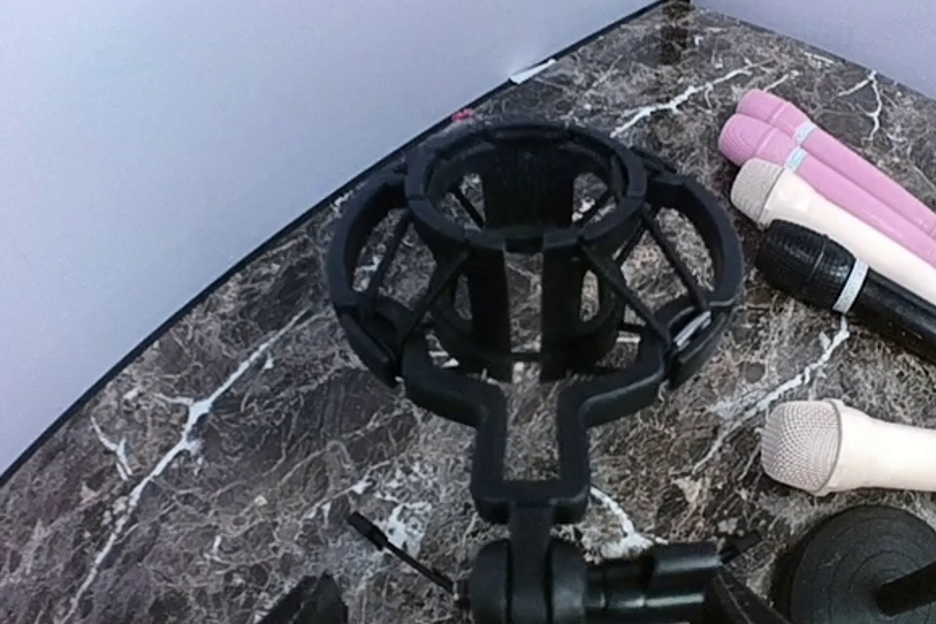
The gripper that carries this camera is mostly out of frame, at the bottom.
In the end effector's own frame, reaching the pink microphone at (767, 107) takes a move of 0.22 m right, 0.08 m up and 0.38 m forward.
The hand-frame displacement from the fingertips to the stand at (870, 584) is 0.17 m right, 0.11 m down and 0.07 m forward.
